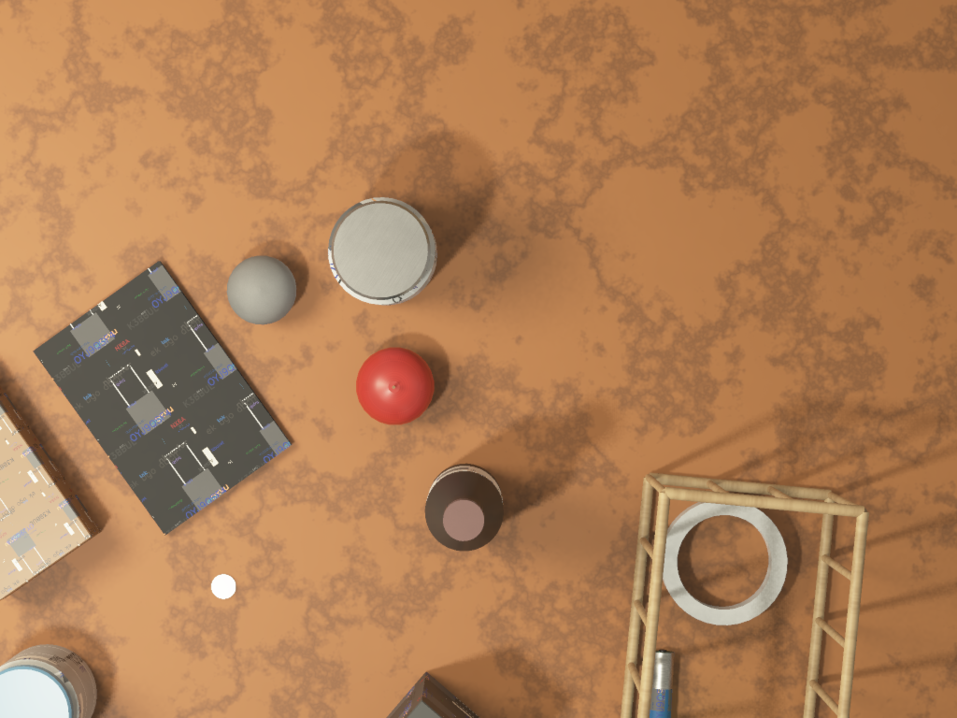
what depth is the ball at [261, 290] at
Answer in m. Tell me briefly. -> About 2.24 meters from the camera.
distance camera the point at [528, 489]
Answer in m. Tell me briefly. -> Around 2.30 meters.
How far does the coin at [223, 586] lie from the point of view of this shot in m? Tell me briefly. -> About 2.30 meters.
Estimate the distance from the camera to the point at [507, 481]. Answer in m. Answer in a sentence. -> It's 2.30 meters away.
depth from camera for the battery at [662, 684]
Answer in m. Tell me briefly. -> Estimated at 2.28 meters.
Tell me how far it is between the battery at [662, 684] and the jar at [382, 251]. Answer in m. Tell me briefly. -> 0.43 meters or so.
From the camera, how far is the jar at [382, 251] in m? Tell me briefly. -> Depth: 2.16 meters.
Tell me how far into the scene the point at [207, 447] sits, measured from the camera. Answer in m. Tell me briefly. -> 2.29 meters, roughly.
